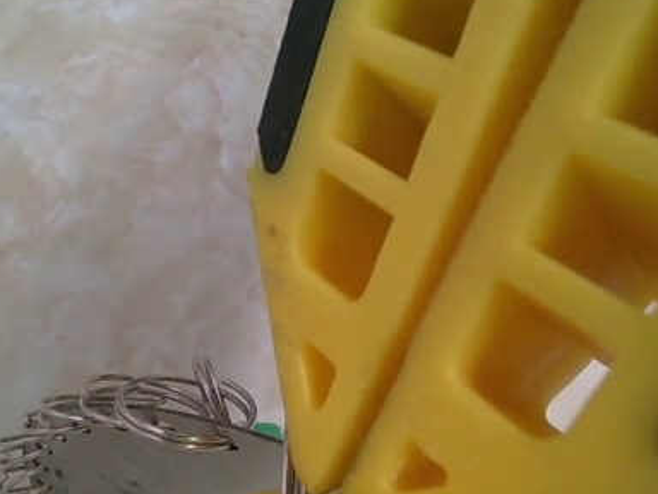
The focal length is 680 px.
Distance of pixel 177,227 from the lens in mm? Maybe 306 millimeters.
closer one? pixel 254,184 / pixel 170,325 The closer one is pixel 254,184.
Compute the depth difference, pixel 209,19 minus pixel 348,162. (Unit: mm) About 351 millimeters further away.
what depth is pixel 406,388 at
(Unit: mm) I'd estimate 62 millimeters.
Range to pixel 259,388 in mm? 256 millimeters.
what is distance between pixel 209,19 and pixel 259,388
(Unit: mm) 256 millimeters or so.
distance pixel 170,325 and pixel 254,184
(Unit: mm) My estimate is 207 millimeters.
